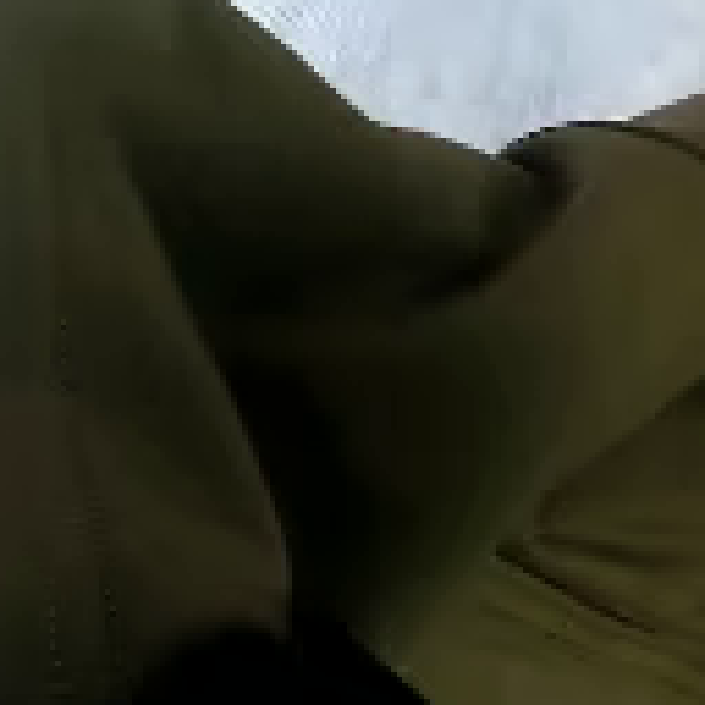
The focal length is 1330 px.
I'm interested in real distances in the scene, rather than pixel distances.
The distance separating the spot at pixel (x=371, y=46) and the spot at pixel (x=553, y=79) is roughly 0.045 metres.
From the viewpoint of this photo, the spot at pixel (x=553, y=79) is 0.284 metres away.
The distance from the spot at pixel (x=448, y=19) to the spot at pixel (x=492, y=13) is 0.011 metres.
